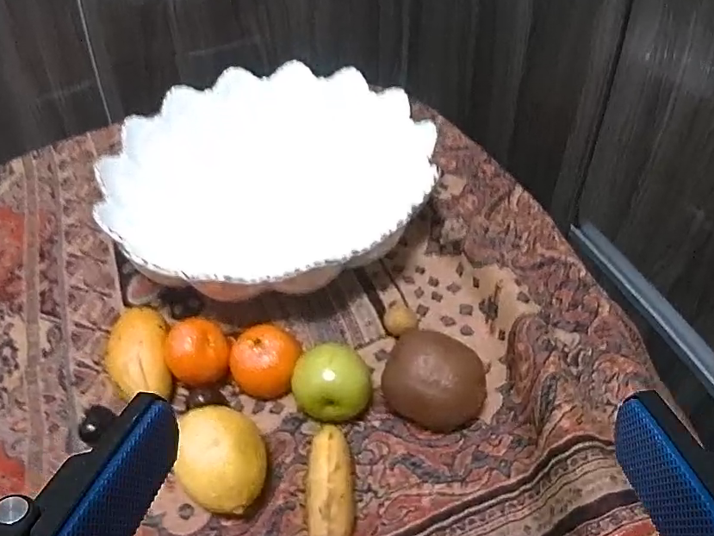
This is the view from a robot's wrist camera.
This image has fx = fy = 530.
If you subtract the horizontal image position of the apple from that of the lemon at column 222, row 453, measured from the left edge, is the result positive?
no

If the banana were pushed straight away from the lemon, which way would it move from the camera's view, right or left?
right

